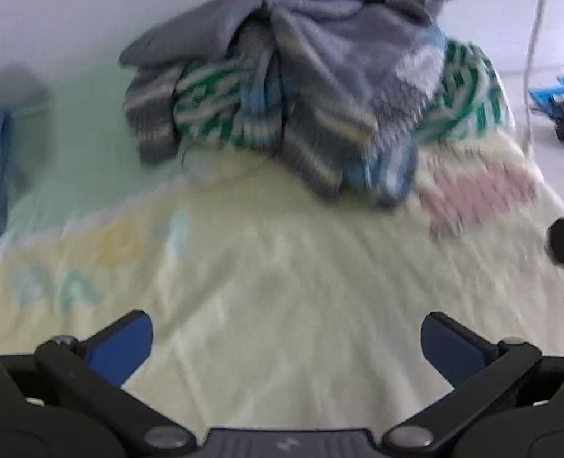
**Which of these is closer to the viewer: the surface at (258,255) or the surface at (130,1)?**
surface at (258,255)

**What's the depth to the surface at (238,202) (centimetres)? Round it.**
34

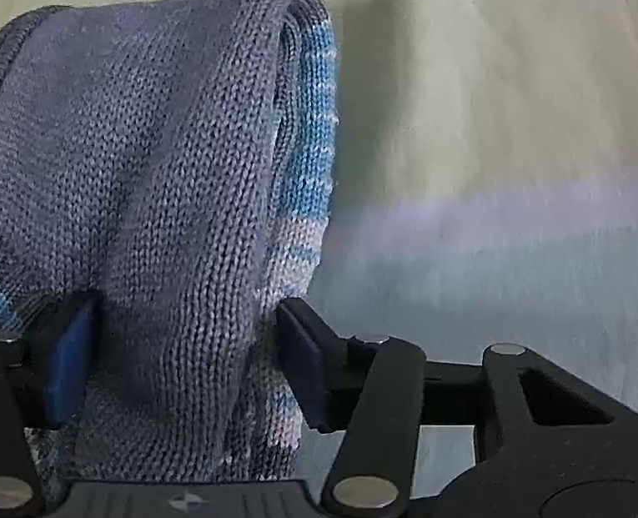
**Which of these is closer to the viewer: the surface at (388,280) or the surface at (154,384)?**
surface at (154,384)

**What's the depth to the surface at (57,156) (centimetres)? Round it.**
15

